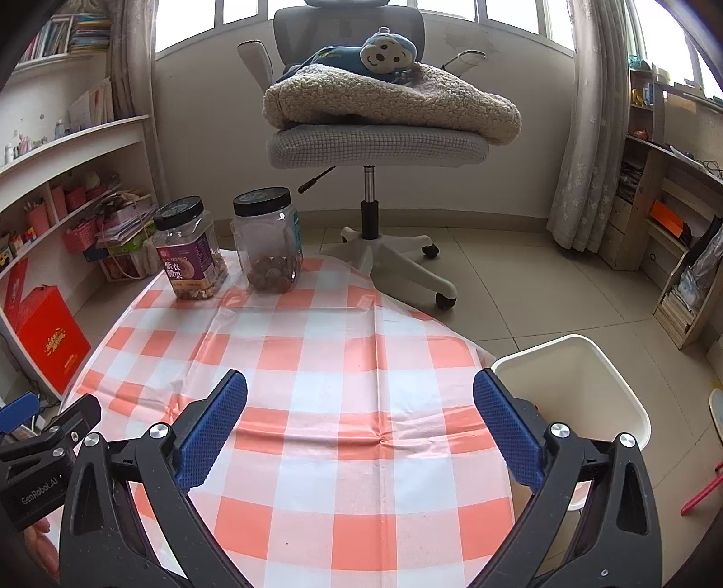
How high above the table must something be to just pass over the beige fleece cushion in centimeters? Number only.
36
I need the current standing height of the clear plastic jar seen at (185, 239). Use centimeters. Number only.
16
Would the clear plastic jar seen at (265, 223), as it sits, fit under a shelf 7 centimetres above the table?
no
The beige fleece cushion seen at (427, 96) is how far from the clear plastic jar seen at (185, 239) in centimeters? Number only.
49
